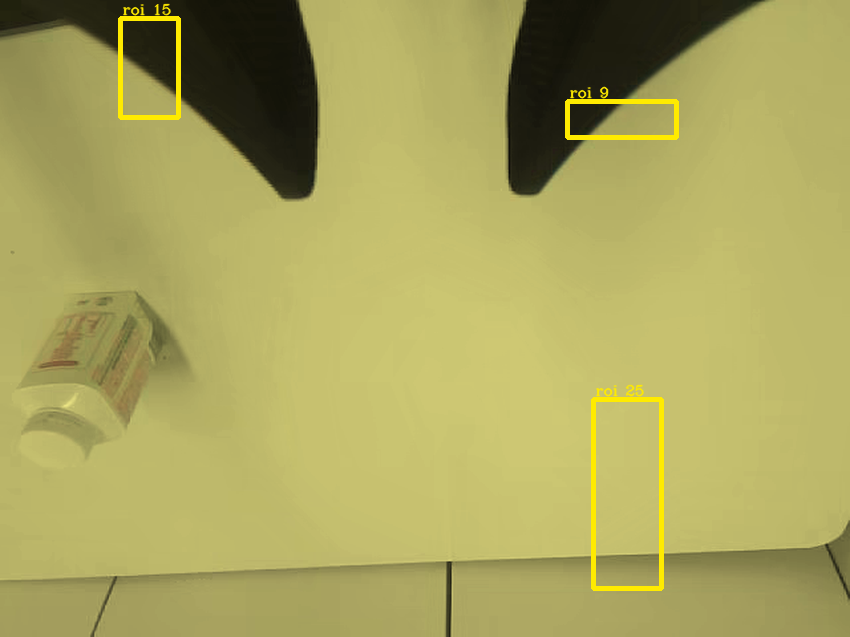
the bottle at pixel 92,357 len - 0.115 meters
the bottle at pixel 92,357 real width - 0.061 meters
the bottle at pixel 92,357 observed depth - 0.369 meters
